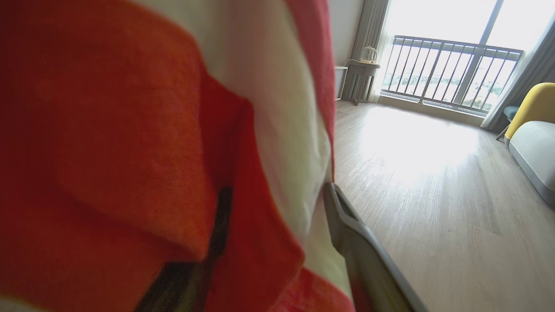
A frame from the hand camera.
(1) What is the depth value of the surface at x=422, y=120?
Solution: approximately 269.2 centimeters
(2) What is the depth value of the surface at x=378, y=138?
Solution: approximately 191.8 centimeters
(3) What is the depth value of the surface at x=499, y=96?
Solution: approximately 257.9 centimeters
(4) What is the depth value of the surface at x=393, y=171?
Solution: approximately 139.5 centimeters
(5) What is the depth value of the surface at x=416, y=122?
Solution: approximately 258.3 centimeters
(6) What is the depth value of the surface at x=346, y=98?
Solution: approximately 314.7 centimeters
